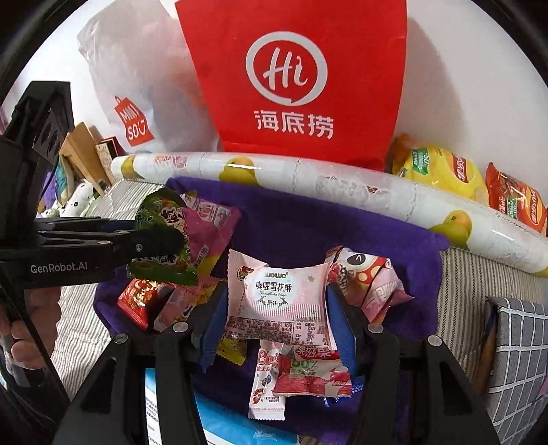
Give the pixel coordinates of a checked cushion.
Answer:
[514,342]

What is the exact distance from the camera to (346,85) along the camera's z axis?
0.152 metres

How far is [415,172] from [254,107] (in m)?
0.210

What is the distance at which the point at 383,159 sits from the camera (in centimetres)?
20.8

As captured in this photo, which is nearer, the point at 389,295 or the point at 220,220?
the point at 389,295

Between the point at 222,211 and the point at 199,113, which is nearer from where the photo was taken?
the point at 222,211

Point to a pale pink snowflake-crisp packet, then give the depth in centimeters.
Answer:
[277,294], 10.8 centimeters

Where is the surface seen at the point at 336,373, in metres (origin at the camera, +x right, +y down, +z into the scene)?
(0.040, 0.098, 0.119)

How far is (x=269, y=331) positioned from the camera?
101 mm

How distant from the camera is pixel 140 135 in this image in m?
0.263

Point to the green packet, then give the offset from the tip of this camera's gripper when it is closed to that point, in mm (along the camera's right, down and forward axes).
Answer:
(161, 219), offset (-83, -46, 3)

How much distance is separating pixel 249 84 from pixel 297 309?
21.9 cm

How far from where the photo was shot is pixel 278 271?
113mm

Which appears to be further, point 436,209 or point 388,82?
point 436,209

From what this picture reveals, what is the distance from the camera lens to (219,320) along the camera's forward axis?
0.290 feet

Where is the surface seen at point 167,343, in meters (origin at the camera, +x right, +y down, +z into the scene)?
(-0.040, 0.040, 0.062)

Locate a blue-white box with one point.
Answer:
(223, 421)

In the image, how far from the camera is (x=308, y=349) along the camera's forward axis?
4.95 inches

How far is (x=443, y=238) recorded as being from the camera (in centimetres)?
16.5

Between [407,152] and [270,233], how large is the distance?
0.210 meters

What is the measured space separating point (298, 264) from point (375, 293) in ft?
0.293
